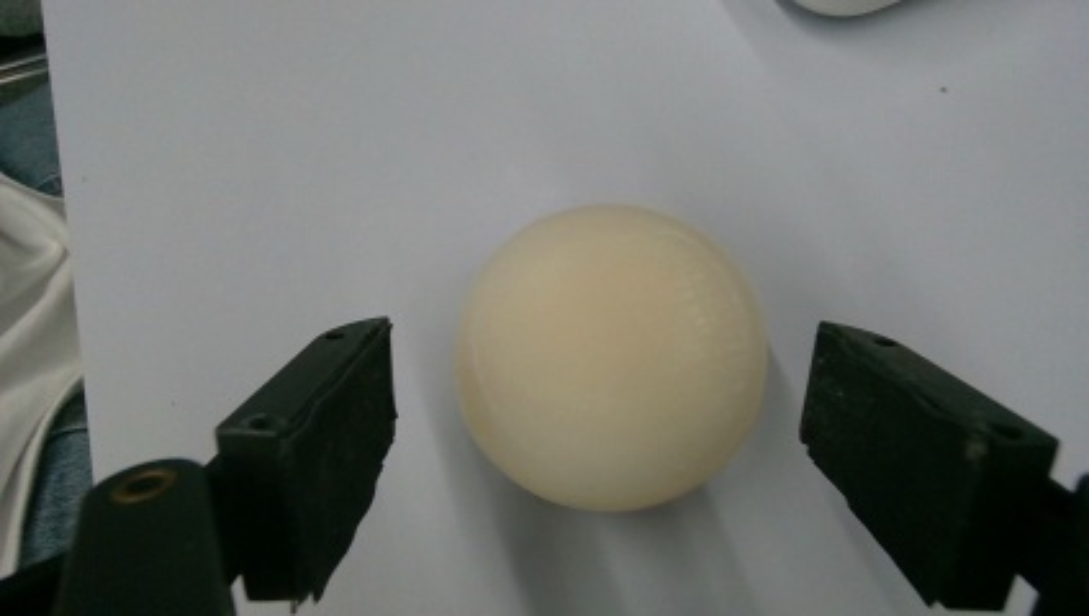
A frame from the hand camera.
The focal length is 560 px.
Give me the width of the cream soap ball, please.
approx. 6.4 centimetres

